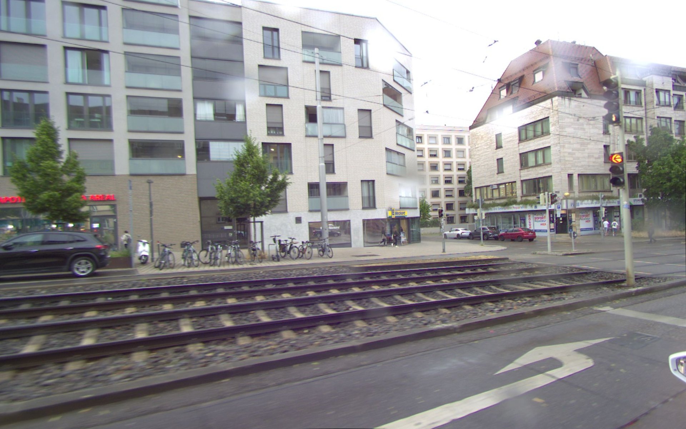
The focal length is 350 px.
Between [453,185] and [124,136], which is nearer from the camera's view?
[124,136]

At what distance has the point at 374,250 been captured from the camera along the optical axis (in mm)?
22467

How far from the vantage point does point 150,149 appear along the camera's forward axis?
85.6ft

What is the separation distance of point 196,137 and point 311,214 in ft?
32.8

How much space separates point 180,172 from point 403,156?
19859 millimetres

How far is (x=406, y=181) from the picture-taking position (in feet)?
114

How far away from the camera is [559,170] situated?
3799 cm

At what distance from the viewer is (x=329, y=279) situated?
34.8 feet

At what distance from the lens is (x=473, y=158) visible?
50.2 metres

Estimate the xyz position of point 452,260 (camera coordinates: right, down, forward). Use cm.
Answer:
(442, 173, 1455)

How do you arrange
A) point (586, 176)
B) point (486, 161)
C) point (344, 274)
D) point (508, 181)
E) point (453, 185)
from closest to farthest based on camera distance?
1. point (344, 274)
2. point (586, 176)
3. point (508, 181)
4. point (486, 161)
5. point (453, 185)

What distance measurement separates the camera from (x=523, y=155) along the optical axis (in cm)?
4746

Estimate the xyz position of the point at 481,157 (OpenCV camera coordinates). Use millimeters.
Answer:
(18849, -7880, 48827)

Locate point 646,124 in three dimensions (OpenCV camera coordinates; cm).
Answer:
(3176, -935, 3718)

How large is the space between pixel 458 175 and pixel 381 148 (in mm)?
52296

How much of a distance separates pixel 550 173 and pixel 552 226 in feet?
19.1

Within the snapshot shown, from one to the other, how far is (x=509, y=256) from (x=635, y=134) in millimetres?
34260

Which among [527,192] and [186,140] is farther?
[527,192]

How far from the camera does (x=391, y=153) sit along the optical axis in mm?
32515

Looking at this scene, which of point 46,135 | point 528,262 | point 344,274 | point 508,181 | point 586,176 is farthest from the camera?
point 508,181

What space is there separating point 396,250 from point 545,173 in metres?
26.6

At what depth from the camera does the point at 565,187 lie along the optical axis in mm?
38174

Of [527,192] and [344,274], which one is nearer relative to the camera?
[344,274]
